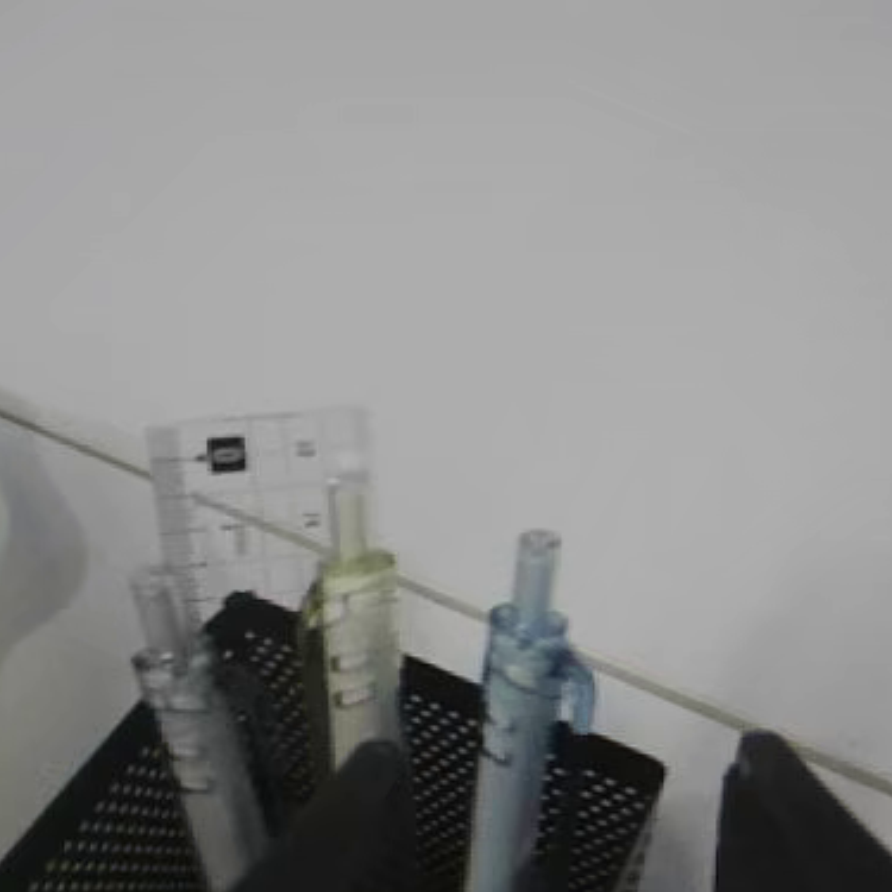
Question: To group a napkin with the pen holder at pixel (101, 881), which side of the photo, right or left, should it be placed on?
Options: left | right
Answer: left

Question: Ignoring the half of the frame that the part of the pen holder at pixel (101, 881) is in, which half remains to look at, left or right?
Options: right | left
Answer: right

